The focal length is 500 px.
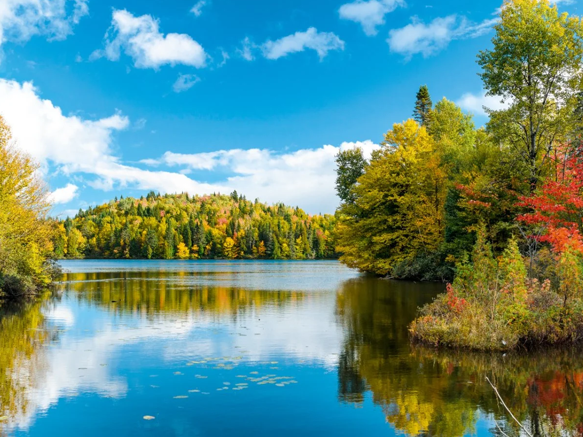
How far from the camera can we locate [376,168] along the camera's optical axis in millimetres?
44634

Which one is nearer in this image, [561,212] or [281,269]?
[561,212]

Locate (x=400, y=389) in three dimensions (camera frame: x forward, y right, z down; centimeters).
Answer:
(1013, 221, 346)

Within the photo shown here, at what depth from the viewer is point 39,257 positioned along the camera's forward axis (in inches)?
1291

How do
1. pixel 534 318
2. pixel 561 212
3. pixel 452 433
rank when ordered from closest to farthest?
pixel 452 433 < pixel 534 318 < pixel 561 212

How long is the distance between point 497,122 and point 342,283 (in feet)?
66.1

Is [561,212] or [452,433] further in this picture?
[561,212]

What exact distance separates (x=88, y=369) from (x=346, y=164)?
4714 centimetres

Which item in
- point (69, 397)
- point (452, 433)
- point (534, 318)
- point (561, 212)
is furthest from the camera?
point (561, 212)

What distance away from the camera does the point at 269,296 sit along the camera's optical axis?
1206 inches

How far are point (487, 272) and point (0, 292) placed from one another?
26.4 meters

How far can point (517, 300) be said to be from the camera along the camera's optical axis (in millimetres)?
13607

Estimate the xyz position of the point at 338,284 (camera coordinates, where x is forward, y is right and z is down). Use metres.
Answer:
(41.13, 3.87, 5.45)

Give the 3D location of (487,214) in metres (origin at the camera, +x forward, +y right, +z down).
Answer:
(34.14, 13.37, -0.29)

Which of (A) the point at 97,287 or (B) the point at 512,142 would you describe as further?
(A) the point at 97,287

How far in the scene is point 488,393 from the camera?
9.77 meters

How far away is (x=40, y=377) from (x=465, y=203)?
28.0 meters

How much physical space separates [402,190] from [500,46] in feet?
62.1

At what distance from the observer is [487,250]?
1668cm

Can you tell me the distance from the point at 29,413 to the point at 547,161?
84.7 ft

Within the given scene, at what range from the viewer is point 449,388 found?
33.0 ft

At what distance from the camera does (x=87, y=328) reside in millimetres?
18348

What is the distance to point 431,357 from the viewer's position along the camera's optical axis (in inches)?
508
